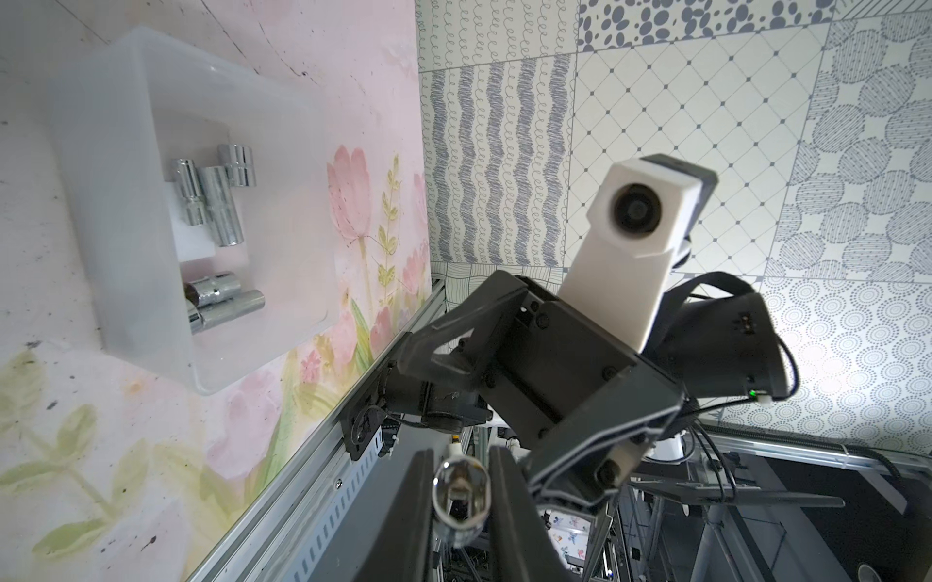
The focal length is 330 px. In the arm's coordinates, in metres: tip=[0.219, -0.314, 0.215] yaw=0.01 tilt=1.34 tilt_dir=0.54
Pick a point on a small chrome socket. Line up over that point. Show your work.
Small chrome socket: pixel (460, 493)
Spot straight below the gripper: (30, 409)
Error right in the image: about -0.019 m (as if seen from straight overhead; perspective puts the point's pixel right of the landing spot)
Error up in the image: about 0.004 m
Image right, in the arm's axes = (cos(yaw), sin(yaw)) = (cos(0.01), sin(0.01)) = (1.000, 0.010)
Image up, in the arm's axes = (-sin(yaw), cos(yaw)) = (-0.010, 1.000)
Move = error right * image right + error up * image up = -0.019 * (1.000, 0.010) + 0.004 * (-0.010, 1.000) = (-0.019, 0.004) m
Goal = tip + move = (0.219, -0.314) + (-0.019, 0.004) = (0.200, -0.310) m
Distance to move = sqrt((-0.019)^2 + 0.004^2) = 0.019 m
Lined up already (within 0.02 m)? 0.019 < 0.02, so yes
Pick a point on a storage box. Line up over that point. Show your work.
Storage box: pixel (75, 125)
Spot straight below the gripper: (30, 409)
Error right in the image: about 0.000 m
Error up in the image: about 0.120 m
Image right, in the arm's axes = (cos(yaw), sin(yaw)) = (cos(0.01), sin(0.01)) = (1.000, 0.010)
Image up, in the arm's axes = (-sin(yaw), cos(yaw)) = (-0.010, 1.000)
Move = error right * image right + error up * image up = 0.000 * (1.000, 0.010) + 0.120 * (-0.010, 1.000) = (-0.001, 0.120) m
Goal = tip + move = (0.219, -0.314) + (-0.001, 0.120) = (0.218, -0.194) m
Distance to move = sqrt((-0.001)^2 + 0.120^2) = 0.120 m
Lined up already (within 0.02 m)? 0.120 >= 0.02, so no
